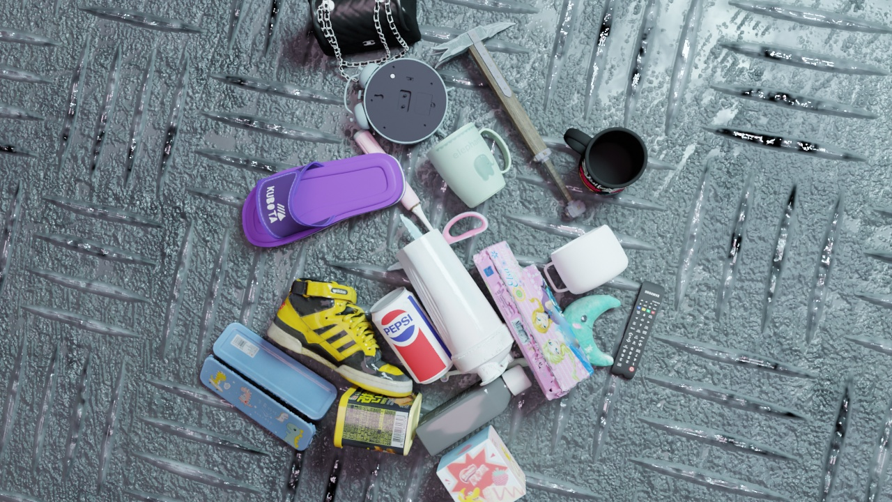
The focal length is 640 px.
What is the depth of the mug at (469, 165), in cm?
93.6
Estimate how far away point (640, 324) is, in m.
0.93
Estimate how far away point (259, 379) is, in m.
0.96
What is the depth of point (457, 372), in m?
0.95
